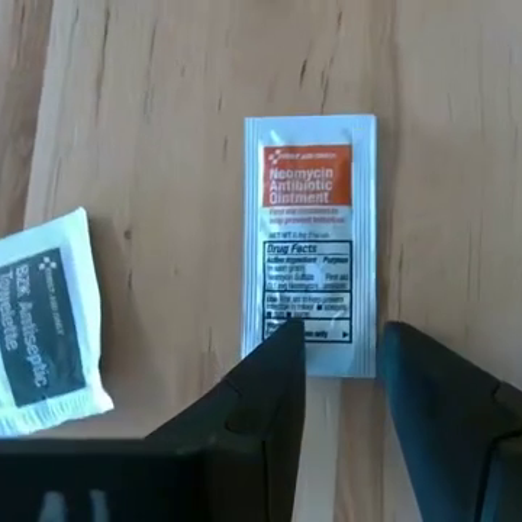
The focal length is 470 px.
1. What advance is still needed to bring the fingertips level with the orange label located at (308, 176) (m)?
0.016 metres
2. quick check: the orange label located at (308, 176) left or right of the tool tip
left
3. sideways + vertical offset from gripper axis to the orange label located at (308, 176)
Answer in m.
left: 0.011 metres; up: 0.037 metres
